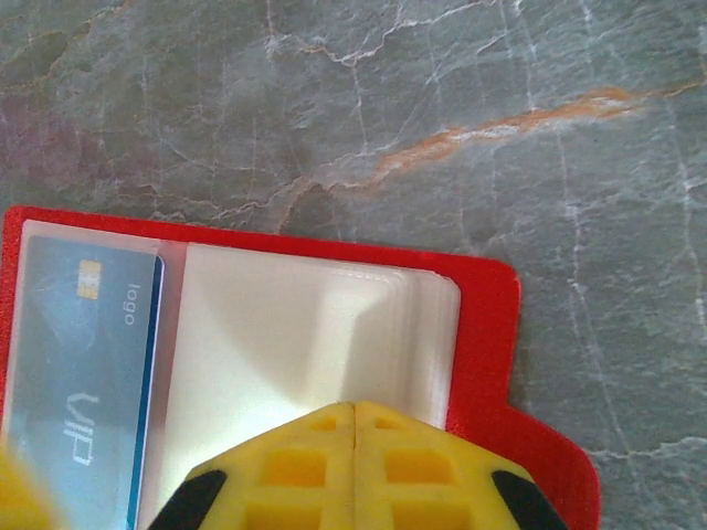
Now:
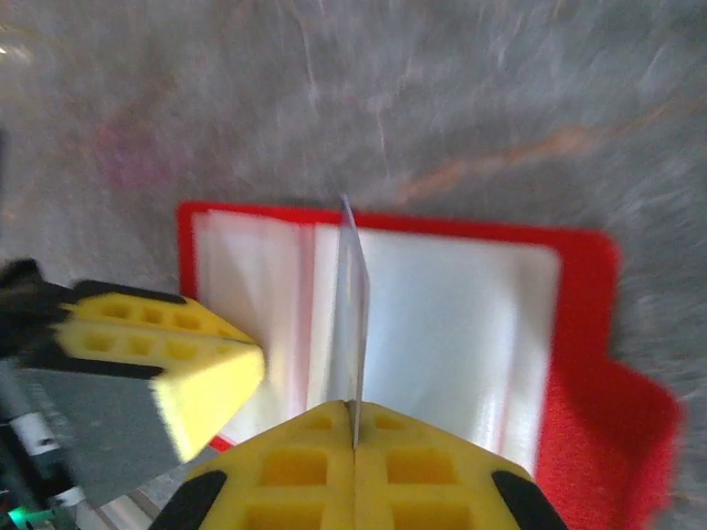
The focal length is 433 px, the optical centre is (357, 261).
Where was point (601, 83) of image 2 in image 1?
[648, 33]
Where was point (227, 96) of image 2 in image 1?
[156, 46]
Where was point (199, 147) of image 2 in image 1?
[114, 108]
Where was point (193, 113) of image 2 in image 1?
[111, 65]
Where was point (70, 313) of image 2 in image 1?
out of view
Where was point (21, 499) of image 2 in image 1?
out of view
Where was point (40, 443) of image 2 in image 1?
out of view
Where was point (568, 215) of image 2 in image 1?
[602, 196]
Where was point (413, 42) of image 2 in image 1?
out of view
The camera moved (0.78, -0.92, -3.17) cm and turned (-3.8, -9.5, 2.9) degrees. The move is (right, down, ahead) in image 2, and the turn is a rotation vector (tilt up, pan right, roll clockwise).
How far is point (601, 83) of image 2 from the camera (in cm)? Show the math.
In image 1: (648, 33)
Lens distortion: small
With the camera's turn undone = (648, 33) rotated by (3.8, 9.5, -2.9) degrees = (767, -61)
Shift in x = 767 − 601 = 166 px
Pixels from centre = 767 − 357 = 410 px
Depth = (focal length × move right − pixels from centre × move ahead) ÷ shift = (433 × 0.78 − 410 × (-3.17)) ÷ 166 = (337.74 − (-1299.7)) ÷ 166 = 1637.44 ÷ 166 = 9.9 cm
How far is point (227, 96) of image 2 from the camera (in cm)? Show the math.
In image 1: (156, 46)
Lens distortion: small
With the camera's turn undone = (156, 46) rotated by (3.8, 9.5, -2.9) degrees = (222, 32)
Shift in y = 32 − 96 = -64 px
Pixels from centre = 32 − 261 = -229 px
Depth = (focal length × move down − pixels from centre × move ahead) ÷ shift = (433 × (-0.92) − (-229) × (-3.17)) ÷ (-64) = (-398.36 − 725.93) ÷ (-64) = -1124.29 ÷ (-64) = 17.6 cm
